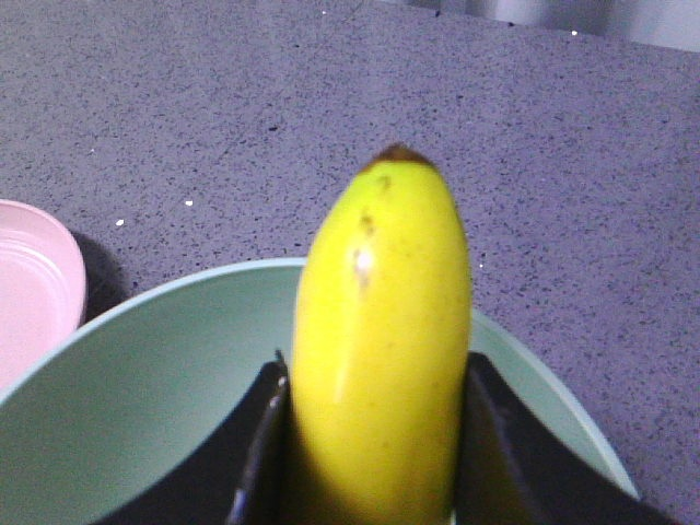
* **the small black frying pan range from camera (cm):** Not in frame.
* **bowl pixel:** (141, 405)
* **depth at the spot at (360, 430) (cm):** 8.7
* **pixel of the banana:** (376, 349)
* **sensor-to-spot at (312, 324) distance (cm):** 9.6
